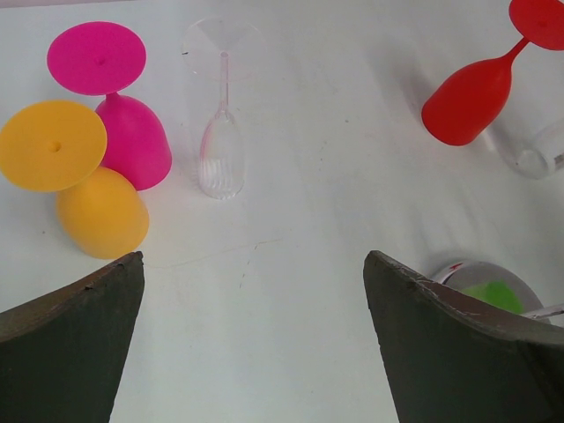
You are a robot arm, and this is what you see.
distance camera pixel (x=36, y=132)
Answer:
25.9 centimeters.
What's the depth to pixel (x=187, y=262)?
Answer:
40.5 centimeters.
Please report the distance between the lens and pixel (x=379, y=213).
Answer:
46.5 centimeters.
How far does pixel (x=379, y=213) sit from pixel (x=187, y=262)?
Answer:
23.3 centimeters.
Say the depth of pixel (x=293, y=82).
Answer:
51.9 centimeters.
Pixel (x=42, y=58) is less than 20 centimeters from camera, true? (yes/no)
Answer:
No.
